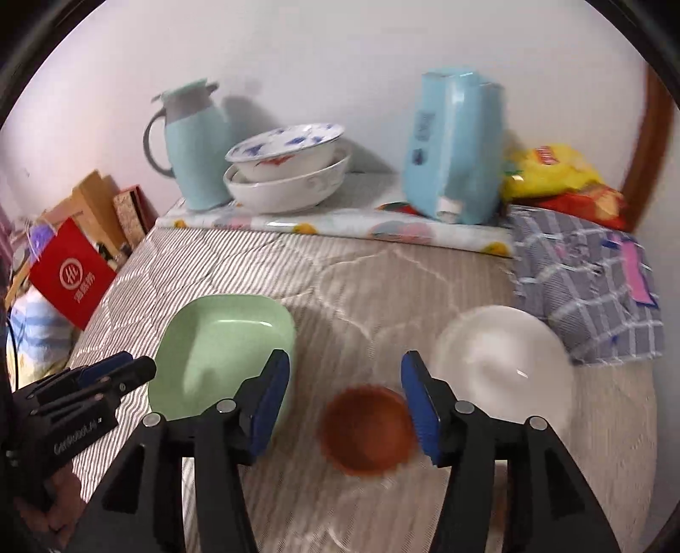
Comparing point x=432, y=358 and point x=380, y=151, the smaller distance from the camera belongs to point x=432, y=358.
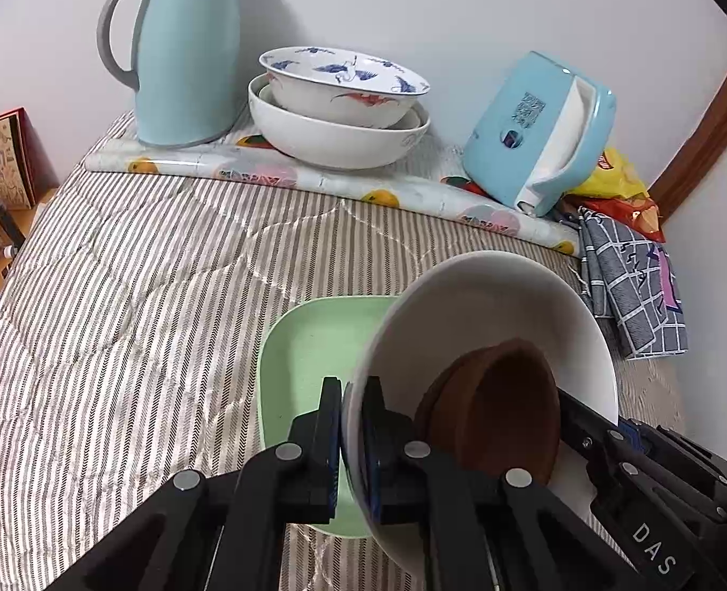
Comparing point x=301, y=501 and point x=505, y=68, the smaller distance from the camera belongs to point x=301, y=501.
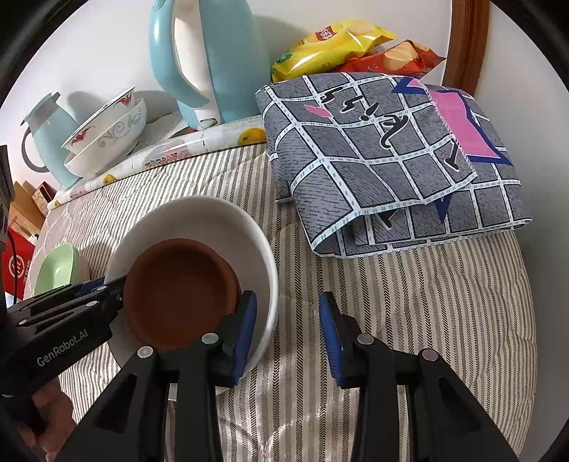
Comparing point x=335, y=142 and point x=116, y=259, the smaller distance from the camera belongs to point x=116, y=259.
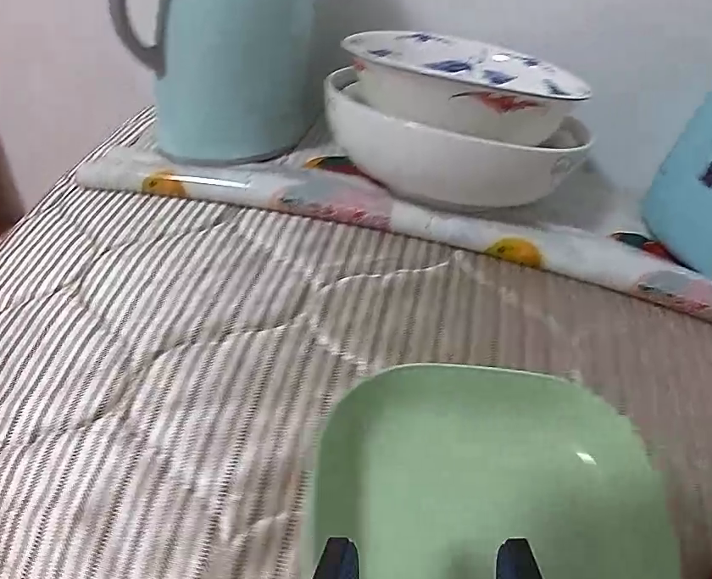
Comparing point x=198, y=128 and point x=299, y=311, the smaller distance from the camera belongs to point x=299, y=311.
